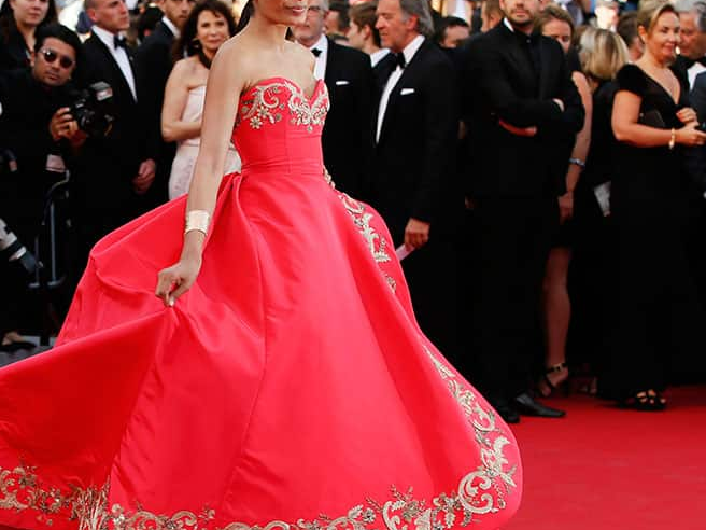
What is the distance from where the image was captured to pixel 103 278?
4.15 m

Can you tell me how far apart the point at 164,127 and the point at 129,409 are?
11.7ft

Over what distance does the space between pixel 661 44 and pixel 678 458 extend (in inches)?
83.6

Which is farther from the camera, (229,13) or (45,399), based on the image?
(229,13)

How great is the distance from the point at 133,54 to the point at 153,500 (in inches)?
184

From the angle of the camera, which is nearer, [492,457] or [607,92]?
[492,457]

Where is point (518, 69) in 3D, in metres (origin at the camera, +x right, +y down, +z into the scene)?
(0.73, -0.87, 7.48)

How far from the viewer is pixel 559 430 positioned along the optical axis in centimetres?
723

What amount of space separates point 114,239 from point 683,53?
5.48m

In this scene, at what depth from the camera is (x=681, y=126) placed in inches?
304

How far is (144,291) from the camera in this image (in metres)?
4.04

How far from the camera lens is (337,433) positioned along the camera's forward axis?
12.3ft

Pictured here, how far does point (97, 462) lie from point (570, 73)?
4.21 meters

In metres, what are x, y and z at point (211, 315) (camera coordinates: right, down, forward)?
(-0.33, 0.12, 3.87)

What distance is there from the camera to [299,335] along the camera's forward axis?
3822mm

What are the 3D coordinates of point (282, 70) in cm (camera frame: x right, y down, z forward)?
(-17, -47, 409)

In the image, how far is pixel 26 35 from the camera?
8111mm

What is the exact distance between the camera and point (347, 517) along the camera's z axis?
12.1 ft

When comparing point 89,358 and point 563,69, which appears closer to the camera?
point 89,358

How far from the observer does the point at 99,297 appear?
4.15 meters

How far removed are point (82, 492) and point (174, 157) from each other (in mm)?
3774
